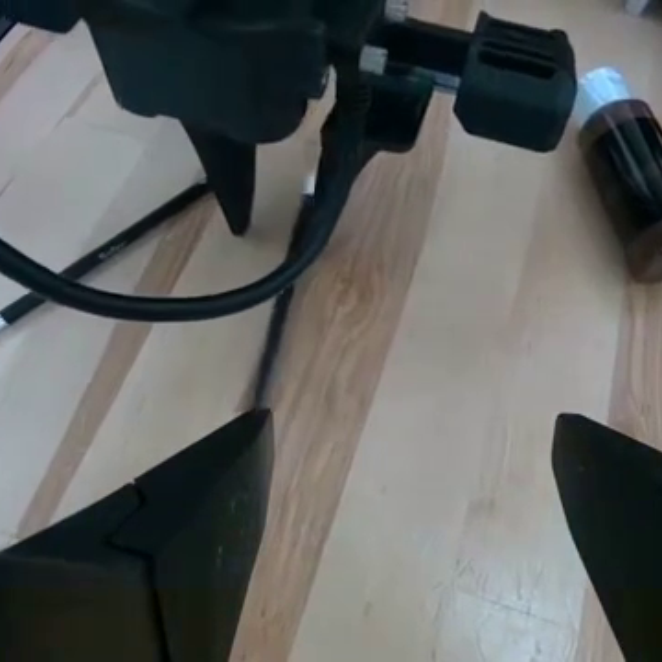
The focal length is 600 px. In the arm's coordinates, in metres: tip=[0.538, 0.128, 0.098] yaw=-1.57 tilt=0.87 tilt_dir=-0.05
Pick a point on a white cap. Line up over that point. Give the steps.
White cap: pixel (602, 83)
Going straight down, the gripper lands at: (370, 540)
Offset right in the picture ≈ 0.102 m
Offset up in the picture ≈ 0.192 m
Picture right, in the arm's axes = (cos(yaw), sin(yaw)) = (cos(-1.57), sin(-1.57)) = (0.001, -1.000)
Picture up, in the arm's axes = (-sin(yaw), cos(yaw)) = (1.000, 0.001)
Move = offset right × picture right + offset up × picture up = 0.102 × (0.001, -1.000) + 0.192 × (1.000, 0.001) = (0.192, -0.102) m
New position = tip + move = (0.538, 0.128) + (0.192, -0.102) = (0.730, 0.026) m
Length of the move = √(0.192² + (-0.102)²) = 0.217 m
Lined up to begin with (within 0.02 m)? 0.217 ≥ 0.02, so no
